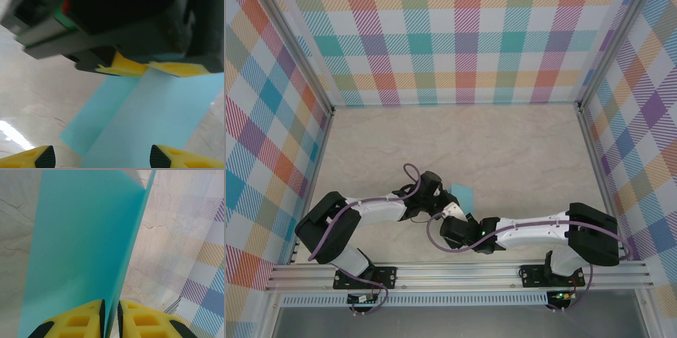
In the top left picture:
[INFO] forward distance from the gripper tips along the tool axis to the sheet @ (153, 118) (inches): 1.4
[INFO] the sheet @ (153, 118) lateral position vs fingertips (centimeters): right 4.1
